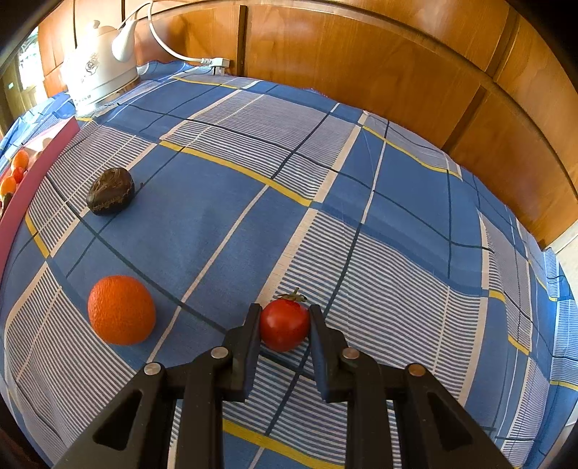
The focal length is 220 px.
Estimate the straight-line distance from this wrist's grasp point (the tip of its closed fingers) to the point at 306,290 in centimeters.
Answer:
1.8

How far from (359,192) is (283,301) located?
12.1 cm

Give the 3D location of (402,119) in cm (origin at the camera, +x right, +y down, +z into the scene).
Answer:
(18.7, -21.1, 27.0)

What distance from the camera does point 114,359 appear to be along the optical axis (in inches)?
3.63

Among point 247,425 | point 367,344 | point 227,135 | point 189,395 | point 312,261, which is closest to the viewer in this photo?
point 189,395

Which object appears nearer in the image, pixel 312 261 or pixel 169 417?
pixel 169 417

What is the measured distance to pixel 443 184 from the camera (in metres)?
0.205

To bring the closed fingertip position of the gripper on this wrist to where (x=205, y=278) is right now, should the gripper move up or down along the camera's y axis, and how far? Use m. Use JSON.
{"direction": "up", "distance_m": 0.021}

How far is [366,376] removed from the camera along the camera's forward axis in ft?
0.208

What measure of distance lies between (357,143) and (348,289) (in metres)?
0.170

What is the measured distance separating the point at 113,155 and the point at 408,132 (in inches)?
15.27

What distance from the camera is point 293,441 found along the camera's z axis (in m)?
0.087

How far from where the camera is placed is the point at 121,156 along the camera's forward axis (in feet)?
0.552

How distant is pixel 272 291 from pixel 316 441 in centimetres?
9.4

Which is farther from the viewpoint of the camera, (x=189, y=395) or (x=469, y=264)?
(x=469, y=264)

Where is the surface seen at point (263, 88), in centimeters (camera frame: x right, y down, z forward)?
(-3.0, -24.1, 26.1)

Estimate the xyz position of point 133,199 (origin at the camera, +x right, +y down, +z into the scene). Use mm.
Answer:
(-123, -43, 147)

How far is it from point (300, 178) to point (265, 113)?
116mm

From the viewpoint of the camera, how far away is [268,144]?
192 millimetres

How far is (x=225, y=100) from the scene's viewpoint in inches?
9.13

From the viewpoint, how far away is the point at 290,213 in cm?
15.8

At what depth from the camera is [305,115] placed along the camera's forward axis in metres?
0.230

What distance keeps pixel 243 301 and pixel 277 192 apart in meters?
0.086

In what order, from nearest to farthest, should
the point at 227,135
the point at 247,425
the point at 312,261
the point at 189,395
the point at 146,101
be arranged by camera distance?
the point at 189,395 < the point at 247,425 < the point at 312,261 < the point at 227,135 < the point at 146,101

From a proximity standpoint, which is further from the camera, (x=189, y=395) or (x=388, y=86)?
(x=388, y=86)

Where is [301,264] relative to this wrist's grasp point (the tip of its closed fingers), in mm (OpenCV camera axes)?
(10, -29, 12)

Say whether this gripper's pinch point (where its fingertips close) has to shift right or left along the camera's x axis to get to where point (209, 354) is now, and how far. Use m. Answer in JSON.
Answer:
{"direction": "left", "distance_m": 0.030}
